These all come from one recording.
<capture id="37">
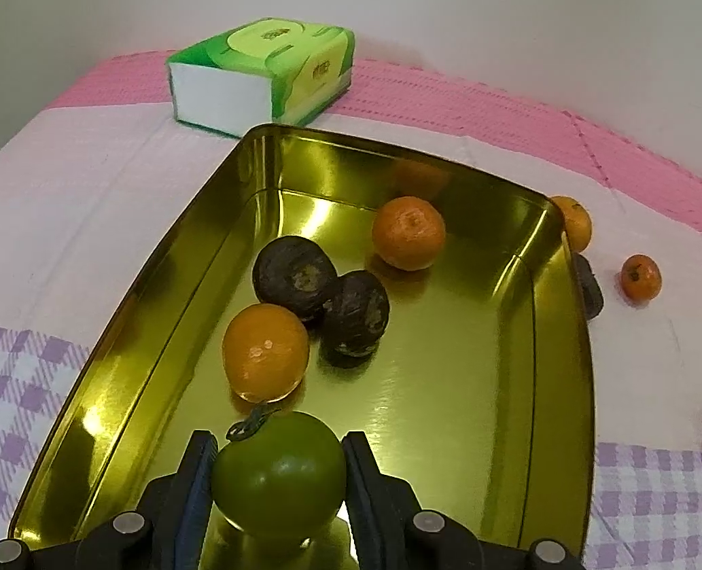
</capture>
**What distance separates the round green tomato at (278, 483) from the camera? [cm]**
about 9.1 cm

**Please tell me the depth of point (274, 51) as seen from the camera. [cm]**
about 26.1 cm

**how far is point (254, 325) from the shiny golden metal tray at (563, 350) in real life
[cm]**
about 13.5 cm

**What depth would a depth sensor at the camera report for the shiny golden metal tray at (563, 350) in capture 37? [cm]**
about 17.1 cm

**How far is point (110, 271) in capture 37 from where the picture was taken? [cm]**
about 20.2 cm

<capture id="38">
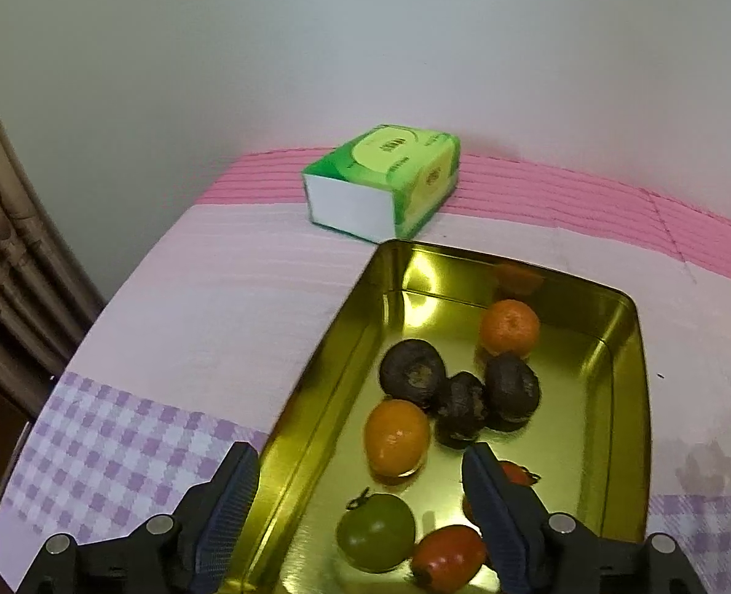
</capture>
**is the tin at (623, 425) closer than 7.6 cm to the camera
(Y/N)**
N

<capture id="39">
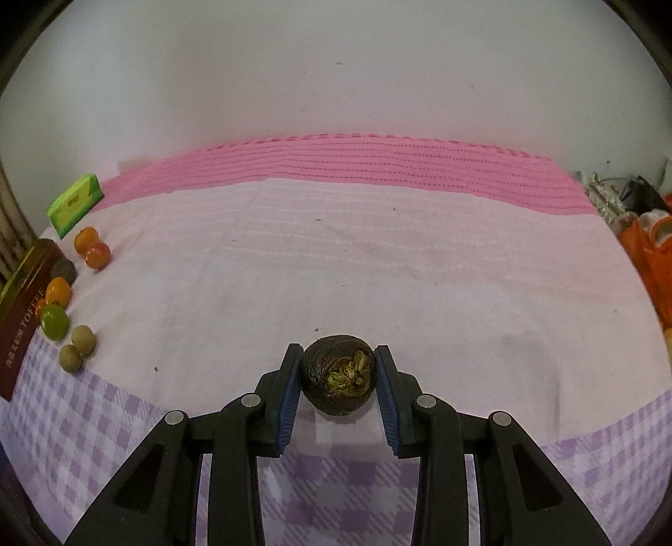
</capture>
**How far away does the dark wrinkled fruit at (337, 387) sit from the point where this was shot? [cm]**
about 9.7 cm

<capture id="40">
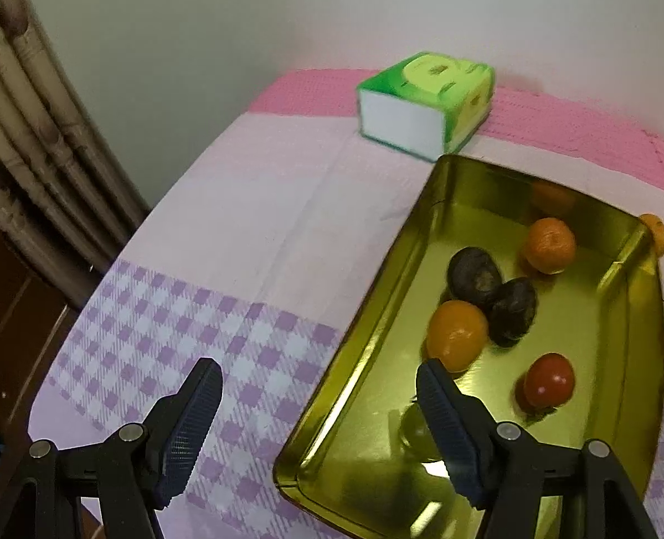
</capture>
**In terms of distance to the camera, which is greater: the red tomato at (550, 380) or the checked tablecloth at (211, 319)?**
the checked tablecloth

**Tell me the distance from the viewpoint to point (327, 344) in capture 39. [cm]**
about 10.9 cm

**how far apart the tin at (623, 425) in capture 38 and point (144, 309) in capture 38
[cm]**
about 38.1 cm

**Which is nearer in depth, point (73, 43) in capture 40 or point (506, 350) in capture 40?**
point (506, 350) in capture 40

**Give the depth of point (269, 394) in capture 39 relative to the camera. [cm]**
about 8.3 cm

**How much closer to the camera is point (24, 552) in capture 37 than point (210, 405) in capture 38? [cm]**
17.9 cm

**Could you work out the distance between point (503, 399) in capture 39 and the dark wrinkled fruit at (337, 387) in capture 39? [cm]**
about 9.8 cm

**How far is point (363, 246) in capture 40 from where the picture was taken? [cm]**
about 24.9 cm

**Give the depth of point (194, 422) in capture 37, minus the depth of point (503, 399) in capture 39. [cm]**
4.5 cm

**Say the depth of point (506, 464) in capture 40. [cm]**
about 6.3 cm

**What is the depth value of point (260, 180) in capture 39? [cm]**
about 27.0 cm

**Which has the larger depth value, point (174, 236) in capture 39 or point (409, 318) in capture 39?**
point (174, 236) in capture 39

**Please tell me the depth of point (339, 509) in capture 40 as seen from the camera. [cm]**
about 14.9 cm

